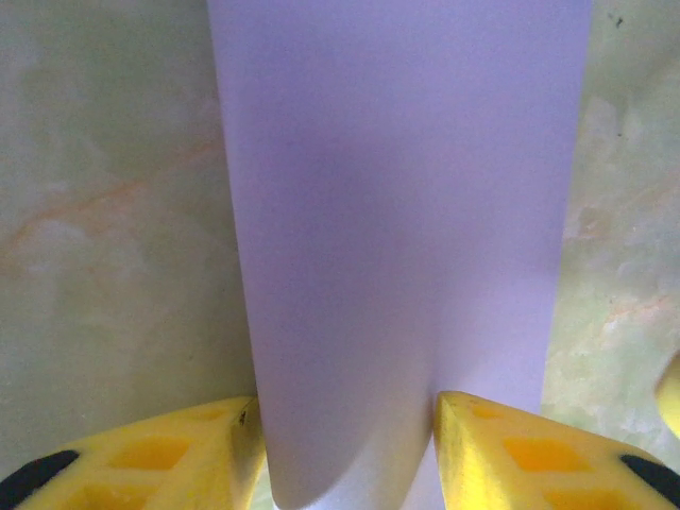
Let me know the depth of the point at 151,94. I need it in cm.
It's 7 cm away.
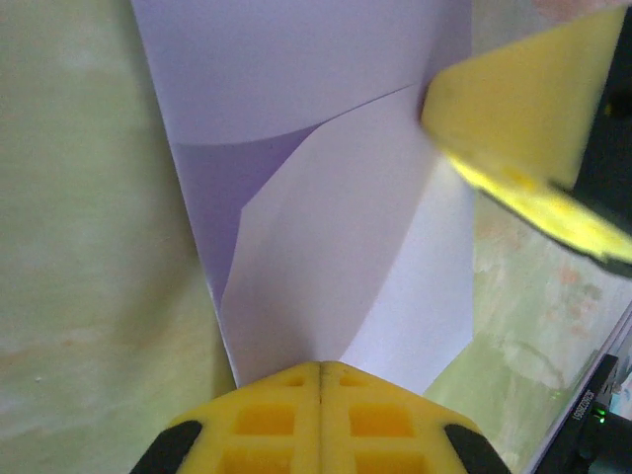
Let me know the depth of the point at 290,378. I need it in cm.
It's 8 cm away.
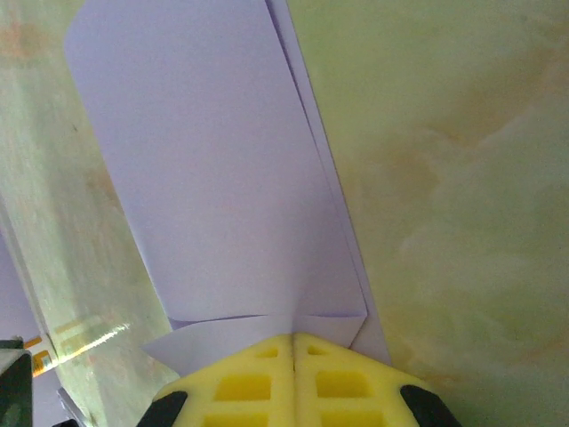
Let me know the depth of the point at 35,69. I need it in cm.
It's 18 cm away.
